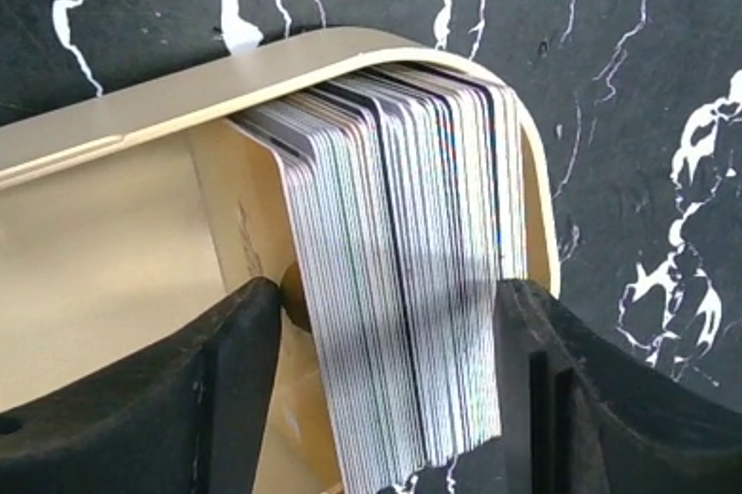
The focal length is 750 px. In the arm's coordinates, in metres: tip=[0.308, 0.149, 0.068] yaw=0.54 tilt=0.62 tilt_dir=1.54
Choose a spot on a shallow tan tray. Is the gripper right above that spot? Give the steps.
Shallow tan tray: at (2, 262)
Where the gripper would land: (386, 291)
Offset right in the picture ≈ -0.075 m
Offset up in the picture ≈ -0.004 m
Picture right, in the arm's axes = (cos(yaw), sin(yaw)) = (cos(0.54), sin(0.54)) = (0.858, 0.514)
Picture up, in the arm's axes = (-sin(yaw), cos(yaw)) = (-0.514, 0.858)
Move = offset right * picture right + offset up * picture up = -0.075 * (0.858, 0.514) + (-0.004) * (-0.514, 0.858) = (-0.062, -0.042) m
New position = tip + move = (0.308, 0.149) + (-0.062, -0.042) = (0.246, 0.107) m
Distance to move = sqrt((-0.062)^2 + (-0.042)^2) = 0.075 m
Lined up (within 0.02 m)? 0.075 >= 0.02, so no
